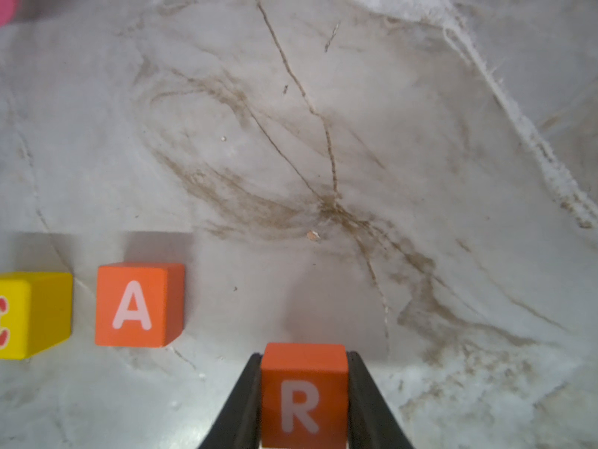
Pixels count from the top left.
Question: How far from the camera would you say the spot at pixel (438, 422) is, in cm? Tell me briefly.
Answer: From the viewpoint of this photo, the spot at pixel (438, 422) is 11.0 centimetres away.

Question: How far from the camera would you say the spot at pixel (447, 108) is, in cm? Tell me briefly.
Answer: From the viewpoint of this photo, the spot at pixel (447, 108) is 11.4 centimetres away.

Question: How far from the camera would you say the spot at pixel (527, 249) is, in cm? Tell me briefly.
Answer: From the viewpoint of this photo, the spot at pixel (527, 249) is 11.0 centimetres away.

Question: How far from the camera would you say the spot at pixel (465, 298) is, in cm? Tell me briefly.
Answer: From the viewpoint of this photo, the spot at pixel (465, 298) is 11.1 centimetres away.

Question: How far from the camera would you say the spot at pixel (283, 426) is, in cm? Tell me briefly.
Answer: From the viewpoint of this photo, the spot at pixel (283, 426) is 8.4 centimetres away.

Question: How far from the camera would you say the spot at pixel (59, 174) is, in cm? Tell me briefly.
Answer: From the viewpoint of this photo, the spot at pixel (59, 174) is 12.1 centimetres away.

